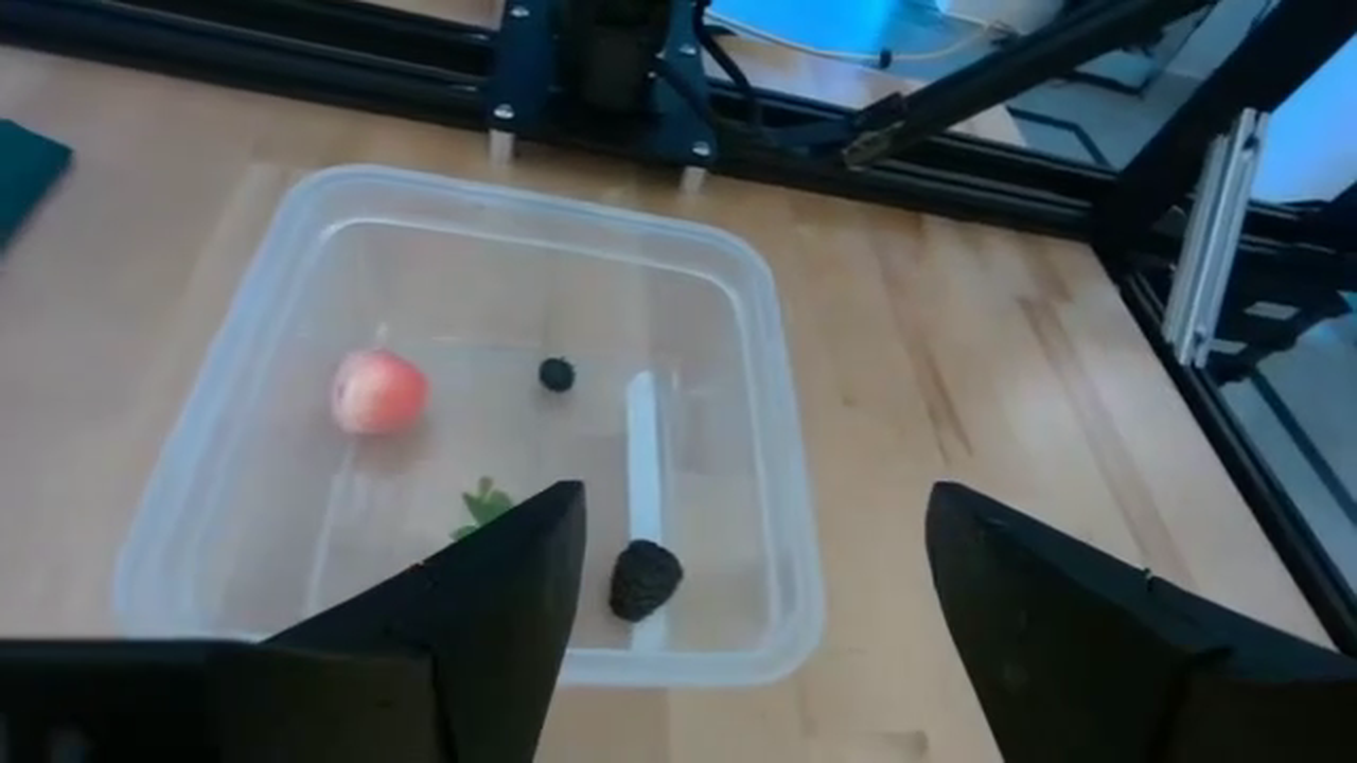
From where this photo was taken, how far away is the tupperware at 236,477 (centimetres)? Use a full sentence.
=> The tupperware at 236,477 appears at a camera distance of 17.7 cm.
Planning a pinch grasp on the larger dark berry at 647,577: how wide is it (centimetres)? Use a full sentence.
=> The real-world width of the larger dark berry at 647,577 is close to 2.1 cm.
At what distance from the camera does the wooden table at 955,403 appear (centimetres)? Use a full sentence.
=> Along the camera's viewing axis, the wooden table at 955,403 is 34.6 cm out.
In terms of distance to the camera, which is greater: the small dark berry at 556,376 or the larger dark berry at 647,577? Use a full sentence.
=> Of the small dark berry at 556,376 and the larger dark berry at 647,577, the one with the larger depth is the small dark berry.
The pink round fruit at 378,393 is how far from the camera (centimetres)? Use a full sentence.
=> From the lens, the pink round fruit at 378,393 is about 23.2 cm away.
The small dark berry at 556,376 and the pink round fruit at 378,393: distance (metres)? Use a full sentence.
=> The distance of the small dark berry at 556,376 from the pink round fruit at 378,393 is about 0.069 m.
